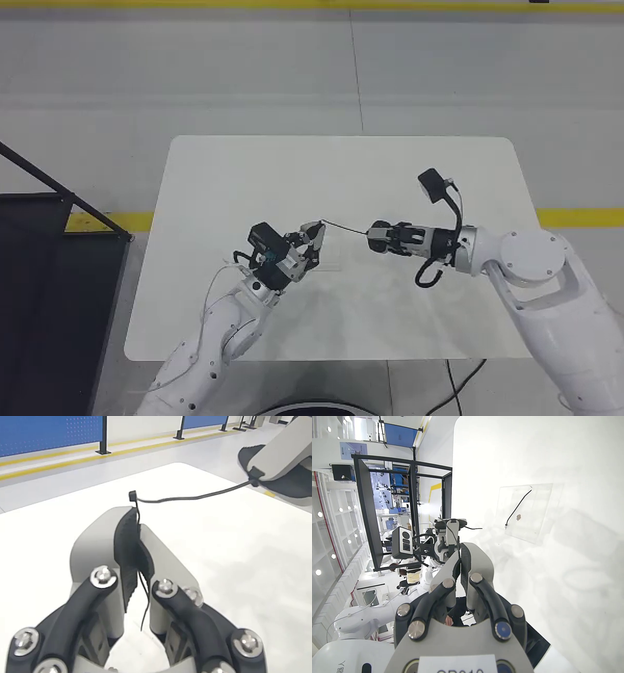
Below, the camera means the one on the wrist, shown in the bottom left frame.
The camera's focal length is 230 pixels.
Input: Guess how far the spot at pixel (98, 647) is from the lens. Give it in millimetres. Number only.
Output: 89
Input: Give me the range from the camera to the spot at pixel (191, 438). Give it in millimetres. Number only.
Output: 3387
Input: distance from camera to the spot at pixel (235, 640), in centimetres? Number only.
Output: 7.7
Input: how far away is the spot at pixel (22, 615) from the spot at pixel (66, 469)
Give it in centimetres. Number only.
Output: 201.2
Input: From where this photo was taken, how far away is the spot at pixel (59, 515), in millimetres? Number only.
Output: 424
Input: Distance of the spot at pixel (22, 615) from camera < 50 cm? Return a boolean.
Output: True
